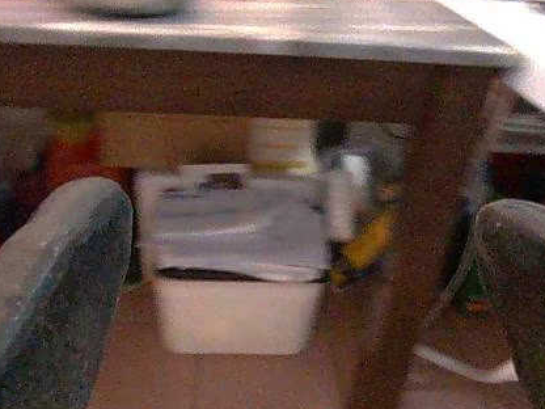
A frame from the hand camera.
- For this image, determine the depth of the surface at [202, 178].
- 106.8 cm
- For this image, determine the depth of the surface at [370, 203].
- 111.4 cm
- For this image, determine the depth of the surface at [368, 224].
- 108.6 cm
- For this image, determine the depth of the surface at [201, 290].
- 97.2 cm
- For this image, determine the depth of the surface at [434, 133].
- 59.0 cm
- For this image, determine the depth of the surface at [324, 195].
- 110.8 cm
